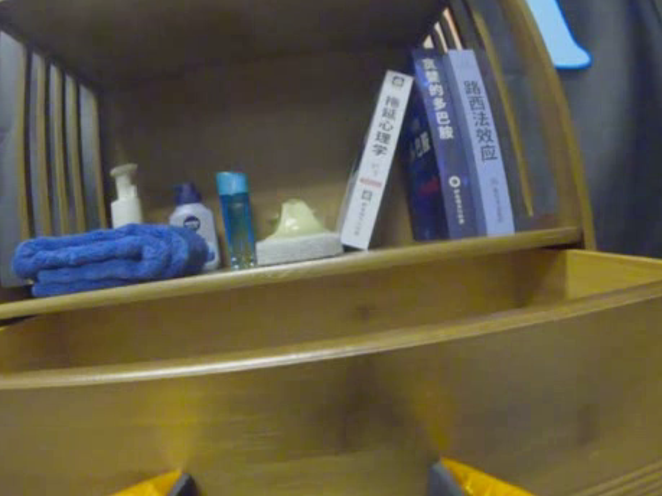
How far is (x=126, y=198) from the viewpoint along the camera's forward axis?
0.619m

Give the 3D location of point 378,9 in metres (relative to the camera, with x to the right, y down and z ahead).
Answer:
(0.068, -0.376, 0.567)

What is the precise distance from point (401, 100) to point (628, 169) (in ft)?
1.953

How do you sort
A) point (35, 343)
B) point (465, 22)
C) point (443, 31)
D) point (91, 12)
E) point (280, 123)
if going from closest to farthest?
point (35, 343), point (91, 12), point (465, 22), point (443, 31), point (280, 123)

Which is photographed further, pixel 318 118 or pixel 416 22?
pixel 318 118

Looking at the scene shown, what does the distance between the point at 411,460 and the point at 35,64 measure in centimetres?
65.0

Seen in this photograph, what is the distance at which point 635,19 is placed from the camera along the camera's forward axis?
853mm

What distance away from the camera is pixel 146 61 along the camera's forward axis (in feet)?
2.013

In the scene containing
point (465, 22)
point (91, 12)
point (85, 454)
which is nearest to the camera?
point (85, 454)

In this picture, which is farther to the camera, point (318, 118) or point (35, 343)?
point (318, 118)

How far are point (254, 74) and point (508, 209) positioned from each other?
46.9cm

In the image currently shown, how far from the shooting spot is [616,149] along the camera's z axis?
824mm

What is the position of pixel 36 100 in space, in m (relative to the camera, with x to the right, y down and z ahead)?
(-0.360, -0.224, 0.481)

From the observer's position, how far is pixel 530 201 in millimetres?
474

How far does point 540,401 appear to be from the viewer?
0.464 feet

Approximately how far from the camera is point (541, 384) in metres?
0.141

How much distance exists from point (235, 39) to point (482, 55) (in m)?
0.340

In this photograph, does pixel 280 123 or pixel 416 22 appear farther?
pixel 280 123

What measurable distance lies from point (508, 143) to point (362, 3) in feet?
0.943

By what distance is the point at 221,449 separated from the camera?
0.134m

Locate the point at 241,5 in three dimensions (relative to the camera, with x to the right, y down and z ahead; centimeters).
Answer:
(-10.5, -35.1, 50.9)

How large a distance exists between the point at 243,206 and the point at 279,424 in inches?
20.16

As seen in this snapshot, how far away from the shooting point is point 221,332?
423 millimetres
